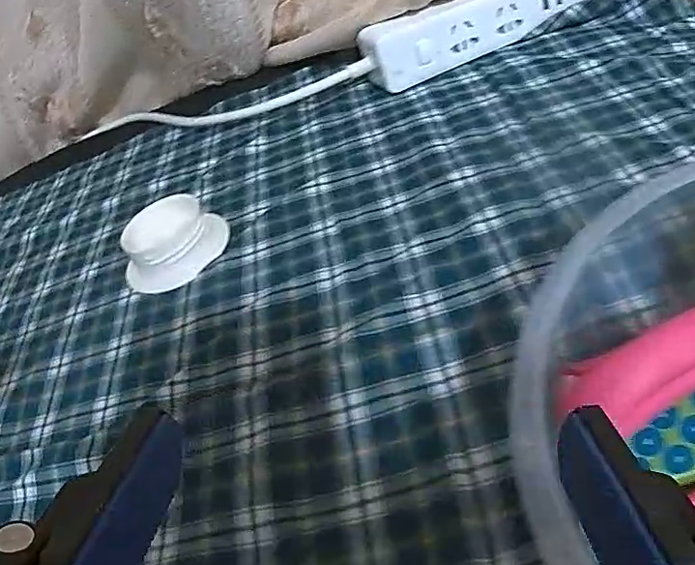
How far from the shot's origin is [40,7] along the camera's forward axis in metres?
0.413

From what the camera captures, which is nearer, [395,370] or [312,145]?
[395,370]

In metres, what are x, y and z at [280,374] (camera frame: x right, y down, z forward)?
(-0.027, 0.037, 0.238)

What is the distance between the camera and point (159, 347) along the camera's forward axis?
0.274 meters

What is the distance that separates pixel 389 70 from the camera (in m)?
0.382

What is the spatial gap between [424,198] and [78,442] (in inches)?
7.97

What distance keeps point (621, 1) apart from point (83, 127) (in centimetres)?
47.2

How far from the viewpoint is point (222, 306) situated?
282mm

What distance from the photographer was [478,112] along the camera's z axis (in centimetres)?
34.3

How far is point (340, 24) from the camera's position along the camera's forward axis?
41.0 centimetres

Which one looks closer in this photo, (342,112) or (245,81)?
(342,112)

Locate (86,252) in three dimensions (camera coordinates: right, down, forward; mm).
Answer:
(-171, -18, 364)

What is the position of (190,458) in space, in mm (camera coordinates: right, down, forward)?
(-61, 68, 220)

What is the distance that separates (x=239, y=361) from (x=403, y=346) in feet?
0.235

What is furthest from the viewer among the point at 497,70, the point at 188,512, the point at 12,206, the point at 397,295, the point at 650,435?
the point at 12,206

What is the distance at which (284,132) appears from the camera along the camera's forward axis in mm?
399

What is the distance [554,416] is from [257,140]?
0.993 ft

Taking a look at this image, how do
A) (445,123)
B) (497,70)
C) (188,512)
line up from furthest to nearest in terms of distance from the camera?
(497,70)
(445,123)
(188,512)

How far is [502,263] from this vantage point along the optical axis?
0.245m

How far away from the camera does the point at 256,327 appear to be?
26.4 centimetres

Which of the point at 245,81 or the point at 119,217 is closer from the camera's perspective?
the point at 119,217

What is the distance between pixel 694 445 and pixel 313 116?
0.327 metres

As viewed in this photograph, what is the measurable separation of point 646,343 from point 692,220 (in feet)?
0.301
